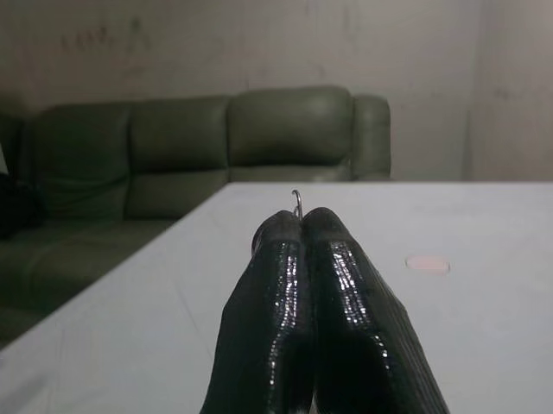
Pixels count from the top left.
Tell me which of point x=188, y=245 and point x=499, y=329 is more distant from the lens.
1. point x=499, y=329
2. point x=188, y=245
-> 2.
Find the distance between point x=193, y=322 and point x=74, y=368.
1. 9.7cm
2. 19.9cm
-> 1.
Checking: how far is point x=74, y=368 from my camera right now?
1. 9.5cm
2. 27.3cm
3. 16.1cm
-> 2.
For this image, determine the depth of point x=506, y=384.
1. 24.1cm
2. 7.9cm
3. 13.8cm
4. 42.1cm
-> 1.
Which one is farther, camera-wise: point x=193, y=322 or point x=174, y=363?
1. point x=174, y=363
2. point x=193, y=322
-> 2.
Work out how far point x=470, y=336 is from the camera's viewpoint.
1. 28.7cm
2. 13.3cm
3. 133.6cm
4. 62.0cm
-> 1.
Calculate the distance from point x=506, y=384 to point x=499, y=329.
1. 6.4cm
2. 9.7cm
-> 1.
